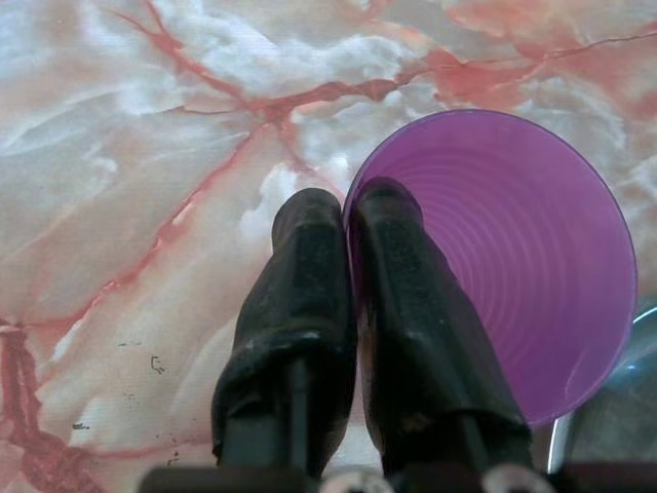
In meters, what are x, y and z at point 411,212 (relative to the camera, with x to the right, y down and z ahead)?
(0.017, -0.006, 0.084)

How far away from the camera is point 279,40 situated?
251 mm

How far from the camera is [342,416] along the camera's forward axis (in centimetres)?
7.4

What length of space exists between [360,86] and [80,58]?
0.159 metres

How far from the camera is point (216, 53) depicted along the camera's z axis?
0.241m

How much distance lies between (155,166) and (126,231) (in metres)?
0.037

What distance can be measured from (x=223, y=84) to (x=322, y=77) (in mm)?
57

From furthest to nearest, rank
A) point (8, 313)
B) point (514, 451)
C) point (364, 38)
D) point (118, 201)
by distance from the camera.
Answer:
point (364, 38) > point (118, 201) > point (8, 313) > point (514, 451)

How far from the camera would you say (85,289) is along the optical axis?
17.3cm

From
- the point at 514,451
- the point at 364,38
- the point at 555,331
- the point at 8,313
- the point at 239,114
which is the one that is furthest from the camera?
the point at 364,38

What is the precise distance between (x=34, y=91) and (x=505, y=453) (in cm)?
26.4

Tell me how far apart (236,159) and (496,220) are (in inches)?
5.15

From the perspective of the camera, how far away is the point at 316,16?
0.265 meters

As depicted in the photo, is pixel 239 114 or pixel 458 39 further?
pixel 458 39

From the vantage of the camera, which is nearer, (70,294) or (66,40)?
(70,294)

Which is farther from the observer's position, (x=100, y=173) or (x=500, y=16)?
(x=500, y=16)

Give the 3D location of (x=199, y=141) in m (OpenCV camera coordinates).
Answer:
(-0.066, -0.052, 0.212)

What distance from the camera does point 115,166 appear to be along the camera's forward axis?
0.659 feet

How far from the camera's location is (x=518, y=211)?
0.421ft

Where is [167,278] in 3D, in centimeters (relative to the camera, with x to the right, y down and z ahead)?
(-6.9, 1.5, 17.8)

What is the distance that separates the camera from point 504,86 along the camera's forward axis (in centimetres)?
25.5

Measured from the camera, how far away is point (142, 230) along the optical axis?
18.7cm

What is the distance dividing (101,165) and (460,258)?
172 mm
